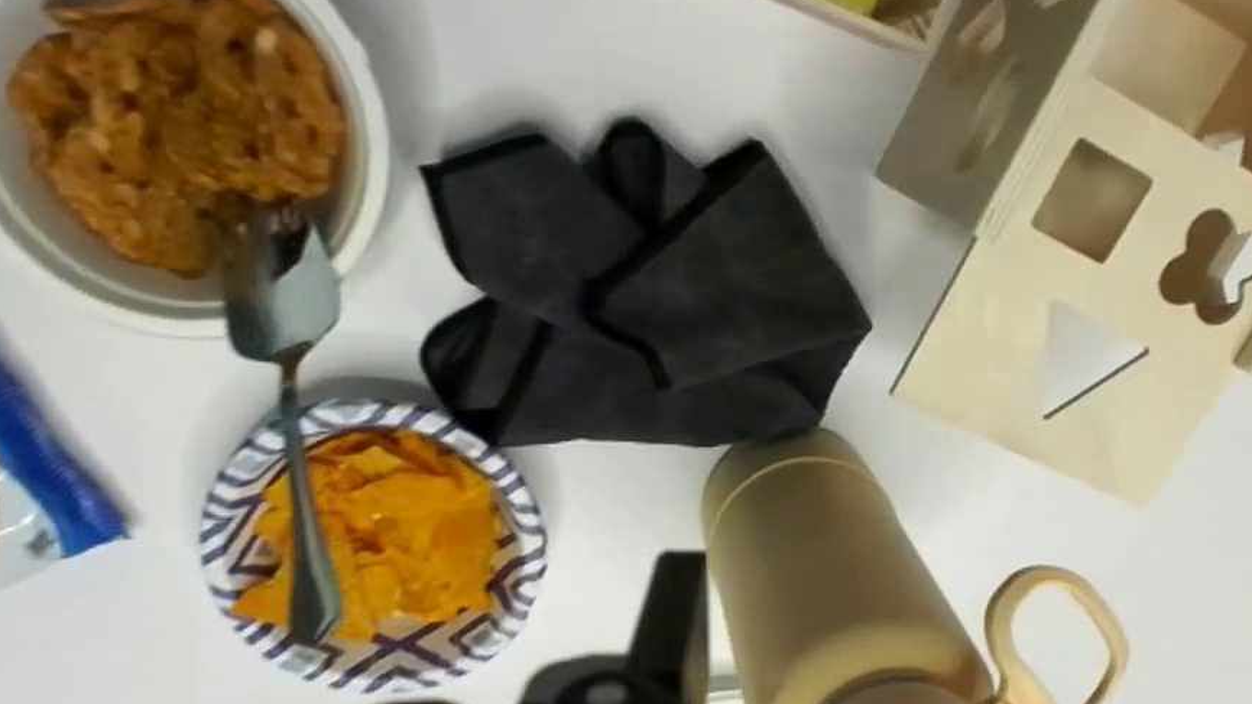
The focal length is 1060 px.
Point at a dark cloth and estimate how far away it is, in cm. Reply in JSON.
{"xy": [662, 291], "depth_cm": 46.6}
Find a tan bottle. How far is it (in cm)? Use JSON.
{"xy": [839, 581], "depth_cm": 40.1}
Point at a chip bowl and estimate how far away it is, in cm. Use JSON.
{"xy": [395, 538], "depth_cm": 51.0}
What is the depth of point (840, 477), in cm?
48.6
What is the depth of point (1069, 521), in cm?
59.8
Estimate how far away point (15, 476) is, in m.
0.461
